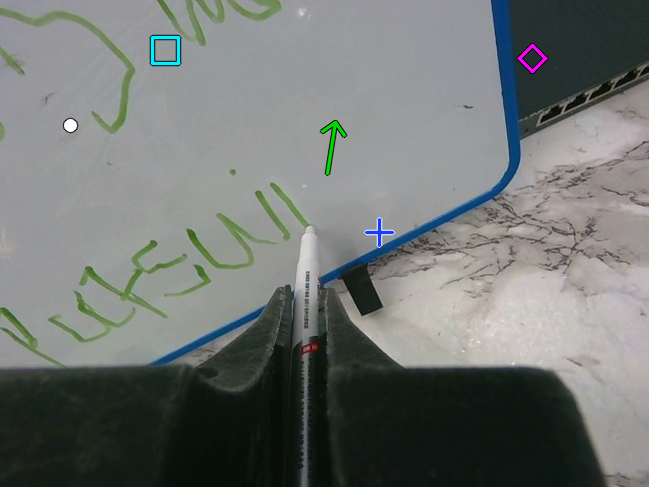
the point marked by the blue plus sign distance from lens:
195mm
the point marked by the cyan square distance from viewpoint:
125mm
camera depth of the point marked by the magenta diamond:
225mm
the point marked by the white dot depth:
134mm
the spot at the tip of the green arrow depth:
152mm
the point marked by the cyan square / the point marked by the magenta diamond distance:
201mm
